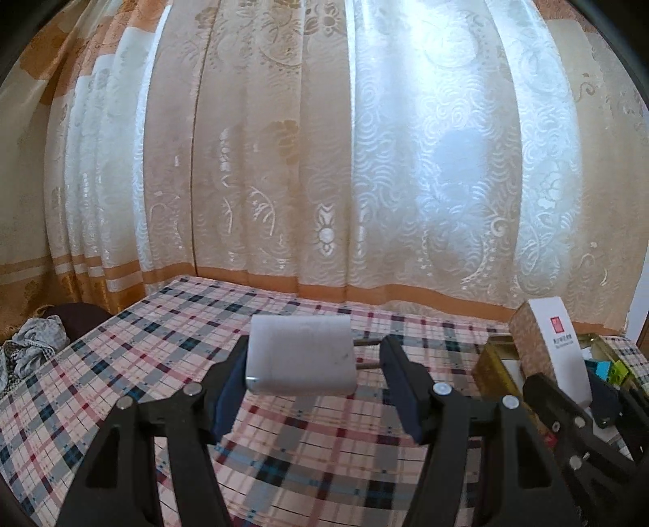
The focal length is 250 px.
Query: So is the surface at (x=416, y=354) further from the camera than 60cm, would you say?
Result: No
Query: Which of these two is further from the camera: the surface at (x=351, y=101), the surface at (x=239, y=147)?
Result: surface at (x=239, y=147)
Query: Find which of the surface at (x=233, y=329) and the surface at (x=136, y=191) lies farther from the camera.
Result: surface at (x=136, y=191)
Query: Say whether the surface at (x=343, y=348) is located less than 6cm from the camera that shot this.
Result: No
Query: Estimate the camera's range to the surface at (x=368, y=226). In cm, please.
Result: 35.5
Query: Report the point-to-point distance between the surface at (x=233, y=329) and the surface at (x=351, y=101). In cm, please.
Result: 35.8
